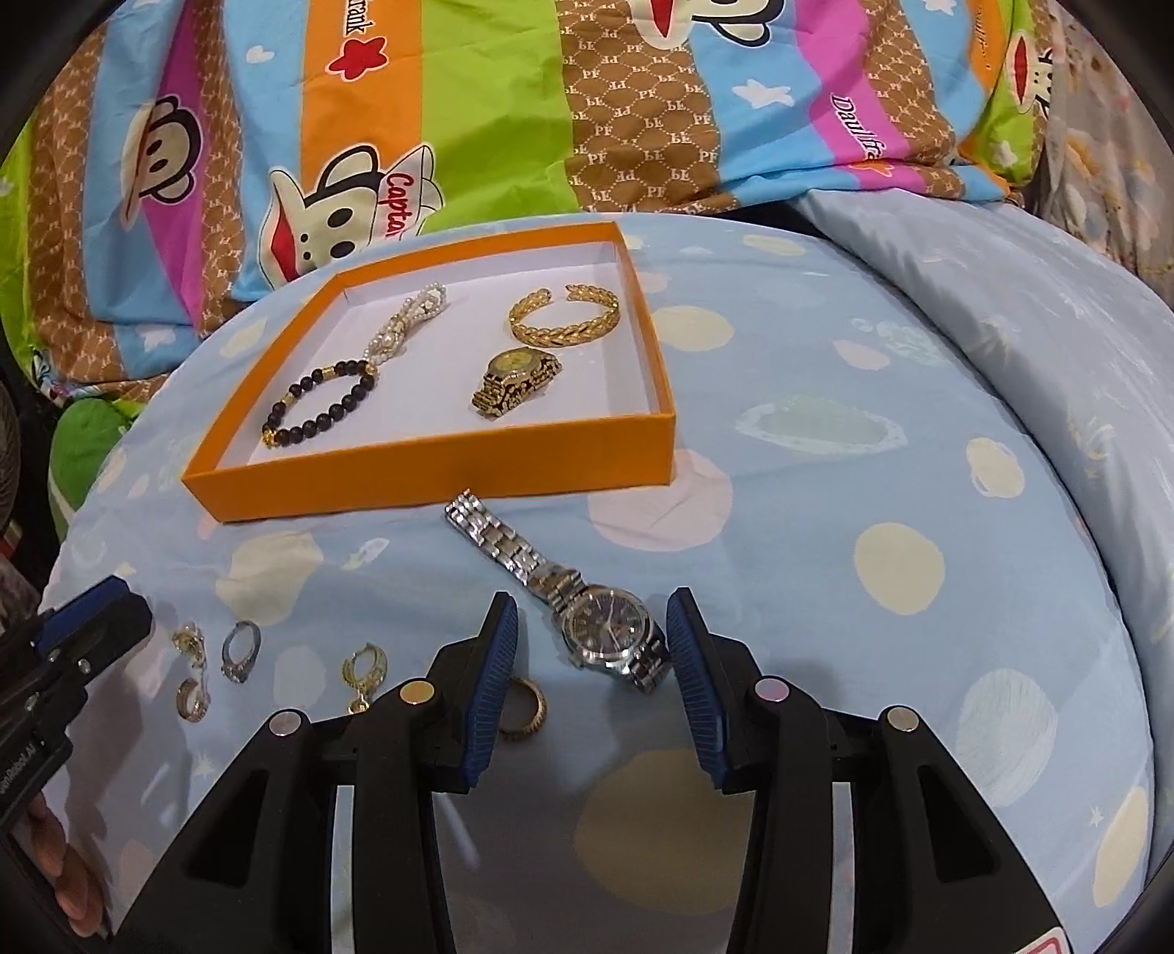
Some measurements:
End to end, the gold watch at pixel x=515, y=372 spans about 3.8 cm.
The distance from the gold watch at pixel x=515, y=372 to the orange-rimmed white box at pixel x=601, y=428 is 6.6 cm.
